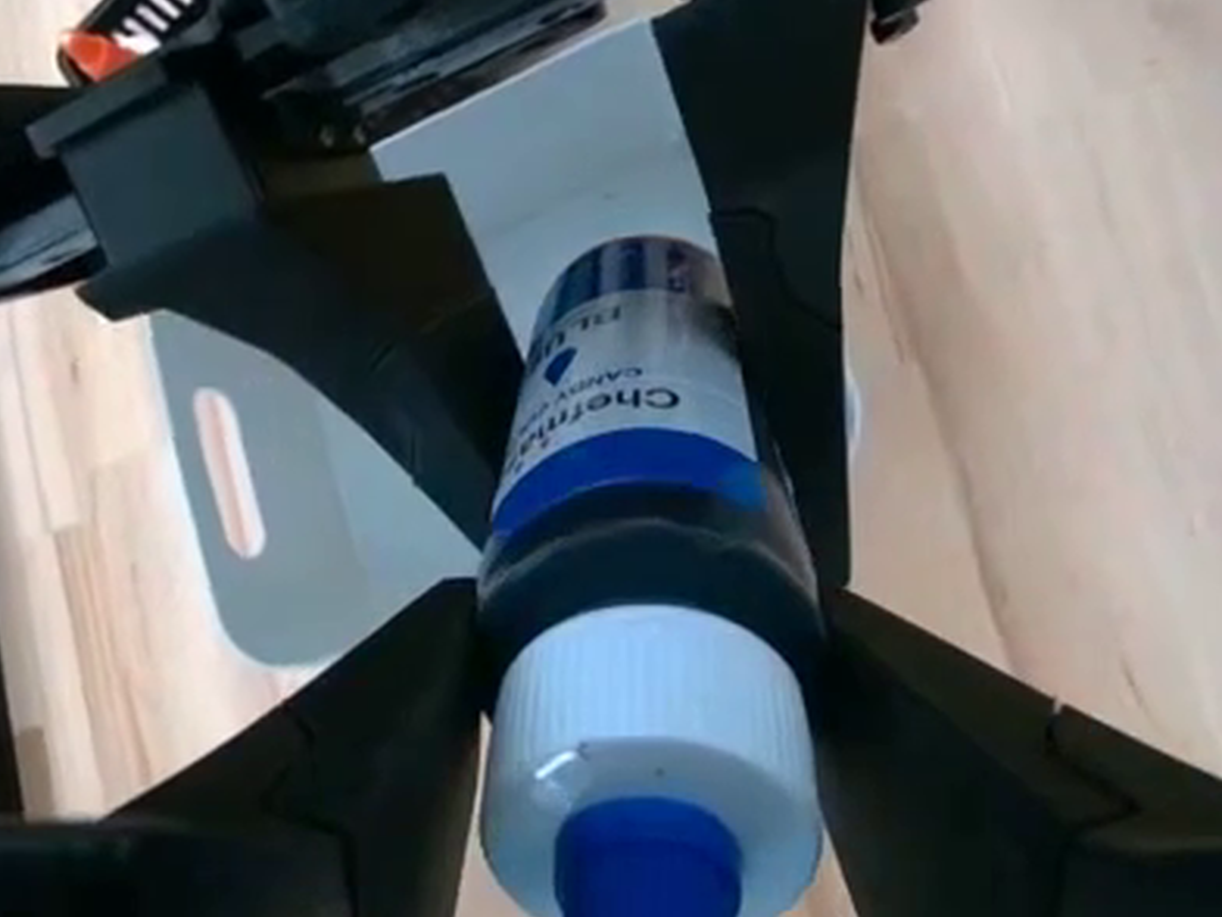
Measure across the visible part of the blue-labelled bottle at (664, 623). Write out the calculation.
Real size ≈ 3.0 cm
Endpoints: (481, 623), (821, 623)
Size in the image = 821 - 481 = 340 px
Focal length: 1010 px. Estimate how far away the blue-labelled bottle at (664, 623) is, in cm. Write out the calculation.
Depth = focal length * real size / size in the image = 1010 * 3.0 / 340 = 8.9 cm
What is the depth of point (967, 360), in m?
0.31
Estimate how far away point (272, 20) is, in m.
0.11
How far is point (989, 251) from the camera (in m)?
0.31
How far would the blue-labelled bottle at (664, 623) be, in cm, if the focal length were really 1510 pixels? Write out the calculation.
Depth = focal length * real size / size in the image = 1510 * 3.0 / 340 = 13.3 cm
